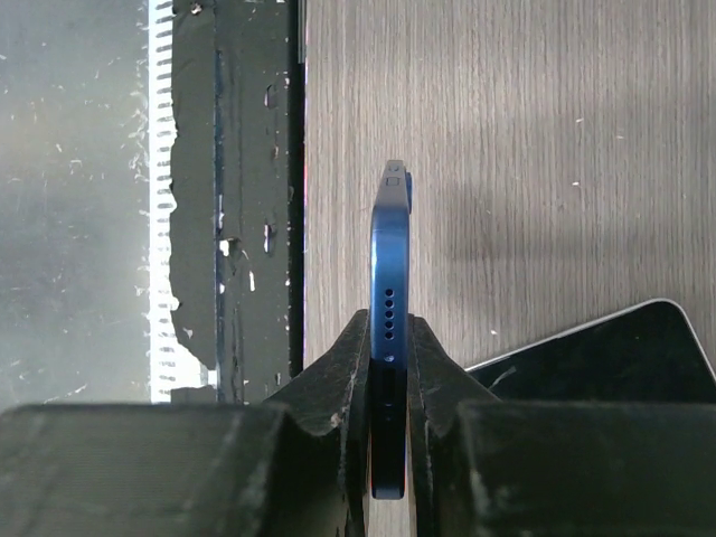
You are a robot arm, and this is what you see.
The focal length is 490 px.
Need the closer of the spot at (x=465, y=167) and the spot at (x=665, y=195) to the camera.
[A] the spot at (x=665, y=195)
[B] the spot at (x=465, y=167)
A

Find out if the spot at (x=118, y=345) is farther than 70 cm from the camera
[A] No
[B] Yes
A

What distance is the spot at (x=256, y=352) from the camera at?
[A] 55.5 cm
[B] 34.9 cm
B

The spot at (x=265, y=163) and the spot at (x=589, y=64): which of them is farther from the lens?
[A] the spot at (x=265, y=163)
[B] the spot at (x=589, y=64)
A

